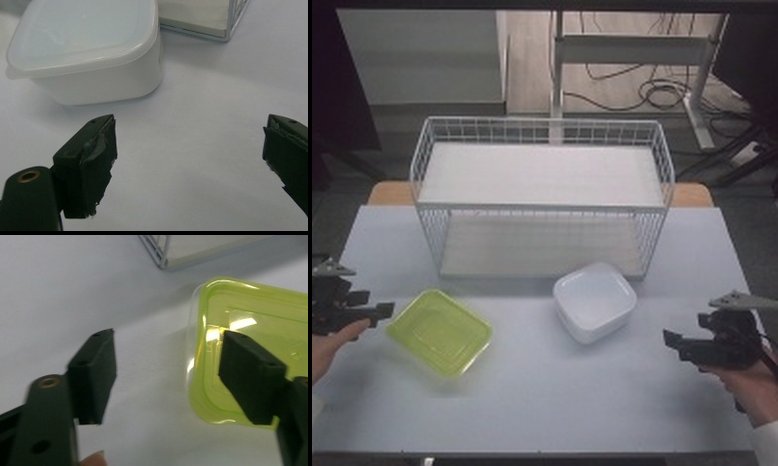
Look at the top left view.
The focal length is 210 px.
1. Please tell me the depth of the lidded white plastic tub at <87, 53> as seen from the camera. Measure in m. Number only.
0.160
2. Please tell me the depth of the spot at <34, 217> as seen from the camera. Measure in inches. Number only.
2.0
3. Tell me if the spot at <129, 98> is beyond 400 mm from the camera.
No
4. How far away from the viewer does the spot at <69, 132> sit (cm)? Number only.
21.0
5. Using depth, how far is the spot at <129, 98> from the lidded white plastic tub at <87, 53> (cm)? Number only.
6.5
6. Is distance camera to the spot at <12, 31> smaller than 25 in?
Yes
